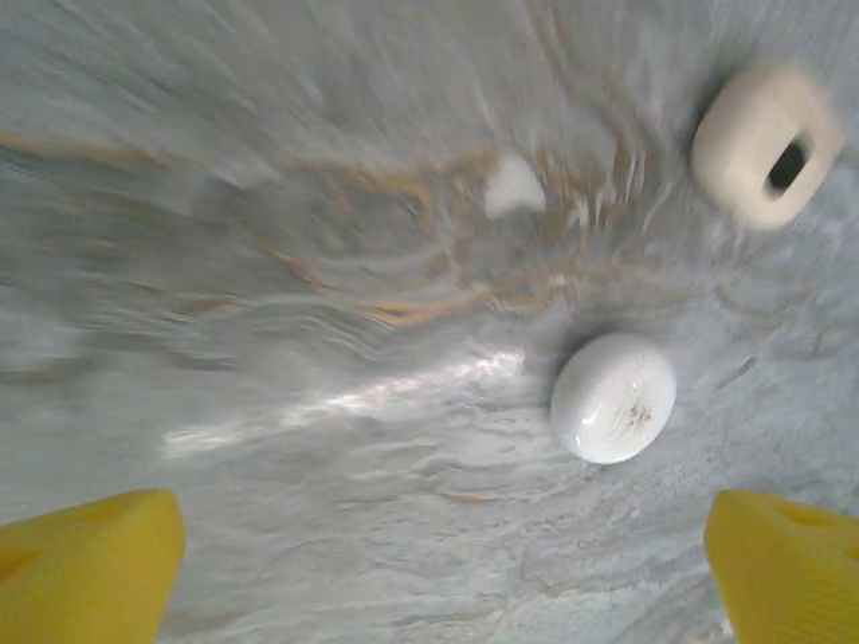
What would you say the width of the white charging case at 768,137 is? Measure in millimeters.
47 millimetres
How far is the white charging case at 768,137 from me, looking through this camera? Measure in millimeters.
165 millimetres
